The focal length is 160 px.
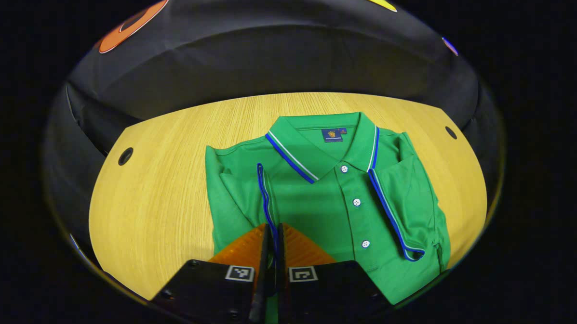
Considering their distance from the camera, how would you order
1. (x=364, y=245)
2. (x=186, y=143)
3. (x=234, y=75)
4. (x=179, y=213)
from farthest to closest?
1. (x=234, y=75)
2. (x=186, y=143)
3. (x=179, y=213)
4. (x=364, y=245)

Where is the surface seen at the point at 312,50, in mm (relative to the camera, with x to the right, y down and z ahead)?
(48, -234, 212)

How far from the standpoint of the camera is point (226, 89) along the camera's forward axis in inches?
10.73

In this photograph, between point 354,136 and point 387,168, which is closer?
point 387,168

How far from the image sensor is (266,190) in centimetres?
16.0

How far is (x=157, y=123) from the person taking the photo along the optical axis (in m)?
0.269

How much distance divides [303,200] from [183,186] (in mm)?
155

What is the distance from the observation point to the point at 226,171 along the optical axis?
180 millimetres

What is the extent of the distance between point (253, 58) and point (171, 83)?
19.3 cm

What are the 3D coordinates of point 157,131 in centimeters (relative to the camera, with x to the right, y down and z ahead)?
(-28.9, -8.0, 24.6)

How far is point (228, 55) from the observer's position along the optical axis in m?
0.203

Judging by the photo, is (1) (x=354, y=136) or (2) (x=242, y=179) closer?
(2) (x=242, y=179)

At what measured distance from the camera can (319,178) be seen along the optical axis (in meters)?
0.167

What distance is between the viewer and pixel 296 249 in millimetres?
94

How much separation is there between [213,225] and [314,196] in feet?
0.374

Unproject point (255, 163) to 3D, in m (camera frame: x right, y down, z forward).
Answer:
(-0.041, 0.002, 0.186)

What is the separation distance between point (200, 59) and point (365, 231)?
396 millimetres

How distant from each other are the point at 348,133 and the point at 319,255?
184 mm

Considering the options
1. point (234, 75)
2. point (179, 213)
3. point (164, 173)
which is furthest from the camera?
point (234, 75)

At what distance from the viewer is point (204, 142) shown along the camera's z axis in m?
0.216

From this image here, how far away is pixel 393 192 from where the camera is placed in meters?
0.137

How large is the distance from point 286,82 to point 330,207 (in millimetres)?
273
